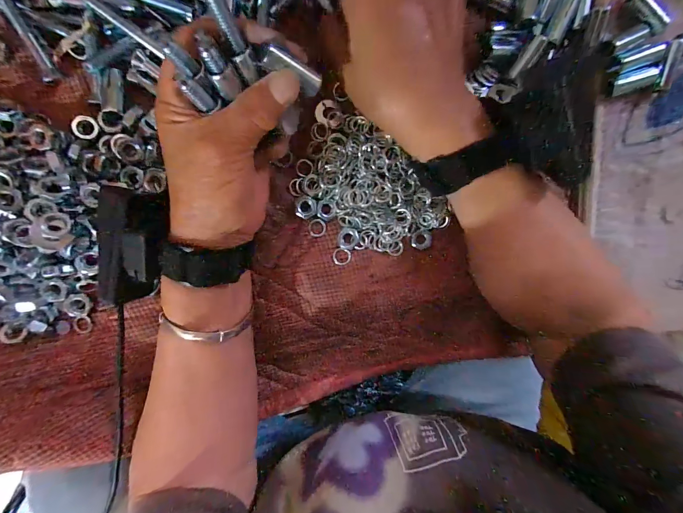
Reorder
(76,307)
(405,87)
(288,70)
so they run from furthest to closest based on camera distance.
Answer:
(76,307) → (405,87) → (288,70)

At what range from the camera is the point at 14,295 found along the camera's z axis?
21.6 cm

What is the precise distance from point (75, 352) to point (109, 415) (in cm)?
5.3

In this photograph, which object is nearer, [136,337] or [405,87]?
[405,87]

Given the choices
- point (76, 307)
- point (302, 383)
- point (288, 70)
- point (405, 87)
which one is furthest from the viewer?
point (302, 383)

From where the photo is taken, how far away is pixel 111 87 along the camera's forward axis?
8.26 inches

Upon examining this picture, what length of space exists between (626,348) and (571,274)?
0.070 metres

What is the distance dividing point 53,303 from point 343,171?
0.752 feet

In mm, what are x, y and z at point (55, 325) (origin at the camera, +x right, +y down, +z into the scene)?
(-208, 50, 226)

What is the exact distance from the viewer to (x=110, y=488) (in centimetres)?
23.3

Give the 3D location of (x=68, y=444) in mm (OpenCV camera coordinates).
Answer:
(-190, 130, 217)

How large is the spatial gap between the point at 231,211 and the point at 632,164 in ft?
1.025

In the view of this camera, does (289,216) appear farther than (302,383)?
No

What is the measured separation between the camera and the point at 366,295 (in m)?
0.262

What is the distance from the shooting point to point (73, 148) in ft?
0.682

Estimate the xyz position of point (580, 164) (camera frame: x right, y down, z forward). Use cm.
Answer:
(19.5, -7.5, 25.4)

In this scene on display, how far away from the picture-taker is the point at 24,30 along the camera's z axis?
0.651 feet

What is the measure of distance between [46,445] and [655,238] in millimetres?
489

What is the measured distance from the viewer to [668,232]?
0.266 m

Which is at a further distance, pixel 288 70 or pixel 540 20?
pixel 540 20

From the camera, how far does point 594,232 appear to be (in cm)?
26.1

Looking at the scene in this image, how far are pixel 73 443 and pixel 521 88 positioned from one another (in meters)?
0.418

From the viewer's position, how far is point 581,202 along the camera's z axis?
0.260 metres
